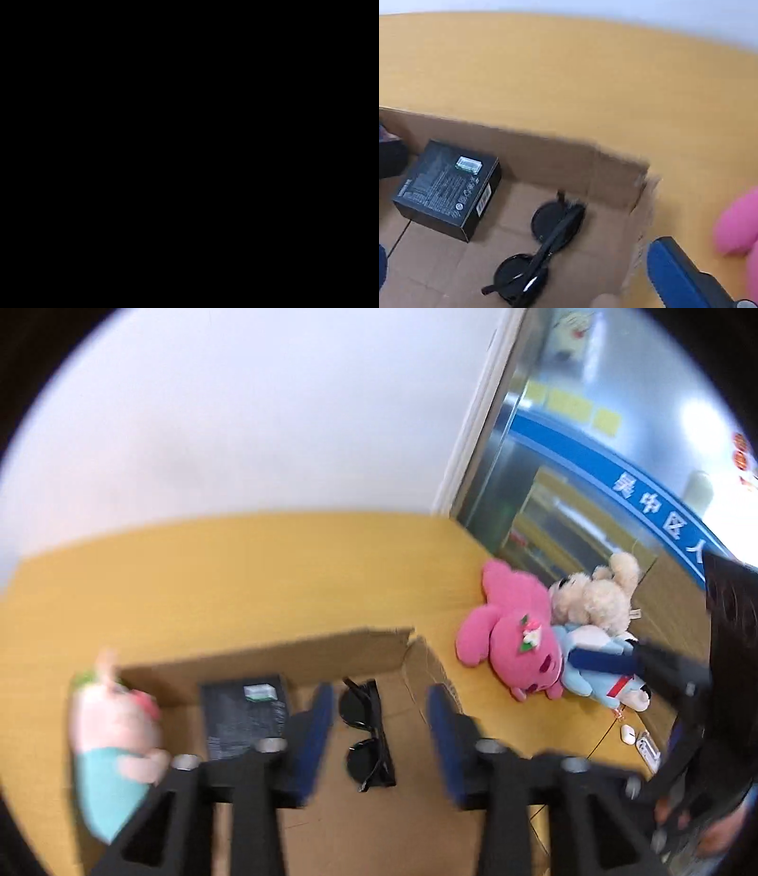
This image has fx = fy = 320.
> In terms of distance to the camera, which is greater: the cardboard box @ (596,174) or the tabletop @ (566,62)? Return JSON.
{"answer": "tabletop"}
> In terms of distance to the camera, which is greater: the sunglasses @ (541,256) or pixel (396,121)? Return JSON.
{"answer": "pixel (396,121)"}
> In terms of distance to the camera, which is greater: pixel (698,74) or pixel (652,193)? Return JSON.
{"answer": "pixel (698,74)"}
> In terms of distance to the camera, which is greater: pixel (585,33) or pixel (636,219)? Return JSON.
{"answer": "pixel (585,33)"}
